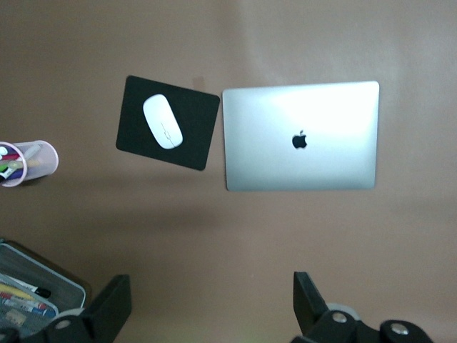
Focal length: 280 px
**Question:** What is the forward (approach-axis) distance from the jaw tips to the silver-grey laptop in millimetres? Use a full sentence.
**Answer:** Moving straight along its axis, the tool tip reaches the level of the silver-grey laptop after 403 mm.

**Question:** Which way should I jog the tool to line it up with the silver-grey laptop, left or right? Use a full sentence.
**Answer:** To reach the silver-grey laptop, the hand has to go right.

